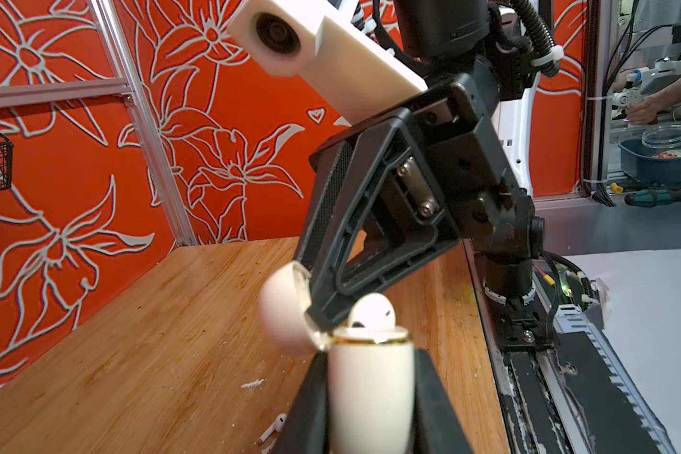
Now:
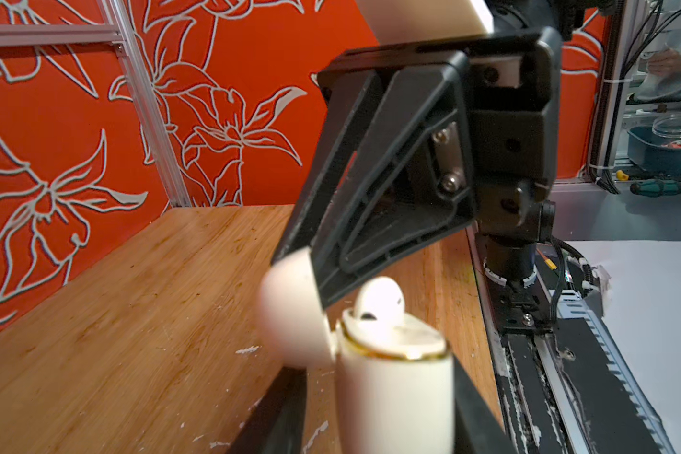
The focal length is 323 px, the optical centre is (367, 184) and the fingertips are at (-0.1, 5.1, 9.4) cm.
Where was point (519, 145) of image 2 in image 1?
[469, 162]
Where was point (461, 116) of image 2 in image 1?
[415, 151]
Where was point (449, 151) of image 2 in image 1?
[416, 182]
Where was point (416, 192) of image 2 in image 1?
[400, 223]
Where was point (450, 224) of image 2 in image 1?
[436, 245]
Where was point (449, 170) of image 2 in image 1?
[422, 199]
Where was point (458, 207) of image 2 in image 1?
[439, 229]
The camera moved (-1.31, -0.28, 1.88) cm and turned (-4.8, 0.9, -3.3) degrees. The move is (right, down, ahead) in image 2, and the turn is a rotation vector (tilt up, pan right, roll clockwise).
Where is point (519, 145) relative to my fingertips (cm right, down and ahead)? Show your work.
In image 1: (469, 162)
Lens distortion: small
With the camera's turn undone = (469, 162) rotated by (4.8, -0.9, 3.3) degrees = (466, 141)
Disparity in x = 466 - 519 = -53 px
Pixels from centre = 466 - 367 = 99 px
Depth = (focal length * move right - pixels from centre * move ahead) / disparity = (323 * (-1.31) - 99 * 1.88) / (-53) = (-423.13 - 186.12) / (-53) = -609.25 / (-53) = 11.5 cm
Right of the camera = (x - centre x) * depth / focal length = (519 - 367) * 11.5 / 323 = 5.4 cm
Down from the camera = (y - centre y) * depth / focal length = (145 - 184) * 11.5 / 323 = -1.4 cm
From the fingertips = (right, down, depth) - fingertips = (5.4, -1.4, 11.5) - (-0.1, 5.1, 9.4) = (5.5, -6.5, 2.1) cm
Between the fingers? no
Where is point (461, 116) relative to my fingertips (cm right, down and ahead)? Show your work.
In image 1: (415, 151)
Lens distortion: small
With the camera's turn undone = (415, 151) rotated by (4.8, -0.9, 3.3) degrees = (413, 126)
Disparity in x = 413 - 461 = -48 px
Pixels from centre = 413 - 367 = 46 px
Depth = (focal length * move right - pixels from centre * move ahead) / disparity = (323 * (-1.31) - 46 * 1.88) / (-48) = (-423.13 - 86.48) / (-48) = -509.61 / (-48) = 10.6 cm
Right of the camera = (x - centre x) * depth / focal length = (461 - 367) * 10.6 / 323 = 3.1 cm
Down from the camera = (y - centre y) * depth / focal length = (116 - 184) * 10.6 / 323 = -2.2 cm
From the fingertips = (right, down, depth) - fingertips = (3.1, -2.2, 10.6) - (-0.1, 5.1, 9.4) = (3.2, -7.3, 1.2) cm
Between the fingers? no
